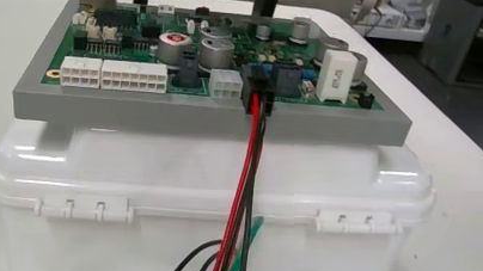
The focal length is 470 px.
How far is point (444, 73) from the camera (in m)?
2.505
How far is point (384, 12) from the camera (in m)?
2.644
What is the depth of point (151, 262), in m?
0.273
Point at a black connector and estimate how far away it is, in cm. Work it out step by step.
Location: (252, 78)
Endpoints: (243, 90), (274, 90)
Apparent size = 274 - 243 = 31 px
Real size ≈ 1.5 cm
Depth = focal length * real size / apparent size = 470 * 1.5 / 31 = 22.7 cm
